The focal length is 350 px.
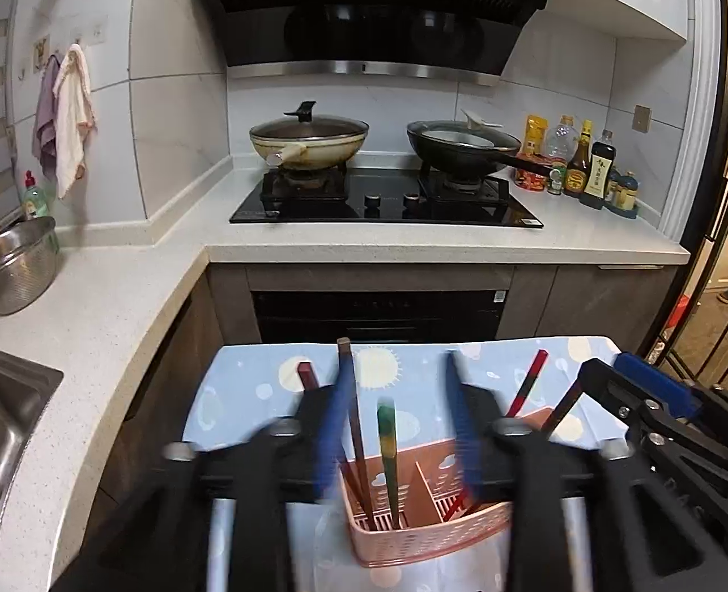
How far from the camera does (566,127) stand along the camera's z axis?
0.983 m

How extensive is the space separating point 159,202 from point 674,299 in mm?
1521

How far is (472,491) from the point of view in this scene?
6.3 cm

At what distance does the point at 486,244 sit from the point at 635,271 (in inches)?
19.55

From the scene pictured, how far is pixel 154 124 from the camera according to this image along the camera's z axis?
60.1 centimetres

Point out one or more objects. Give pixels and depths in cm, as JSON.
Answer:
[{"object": "blue patterned cloth", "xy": [260, 384], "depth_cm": 45.8}, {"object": "stove", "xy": [384, 202], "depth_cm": 85.1}, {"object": "pink perforated utensil basket", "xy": [430, 537], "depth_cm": 21.6}]

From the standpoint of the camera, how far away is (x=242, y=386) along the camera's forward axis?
453mm

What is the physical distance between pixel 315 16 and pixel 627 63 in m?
1.136

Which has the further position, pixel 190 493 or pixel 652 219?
pixel 652 219

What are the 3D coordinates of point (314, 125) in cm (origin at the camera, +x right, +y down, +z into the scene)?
(-13.1, -42.3, 79.5)

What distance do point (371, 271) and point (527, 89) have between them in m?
0.916

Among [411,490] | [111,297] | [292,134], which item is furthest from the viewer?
[292,134]

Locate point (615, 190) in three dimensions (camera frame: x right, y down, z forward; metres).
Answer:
(0.844, -0.346, 0.913)

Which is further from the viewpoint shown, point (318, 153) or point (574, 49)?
point (574, 49)

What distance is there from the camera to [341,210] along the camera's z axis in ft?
2.642

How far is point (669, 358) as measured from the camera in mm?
846

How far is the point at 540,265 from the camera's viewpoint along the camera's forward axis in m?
0.732

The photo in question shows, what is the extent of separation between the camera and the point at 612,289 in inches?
30.84
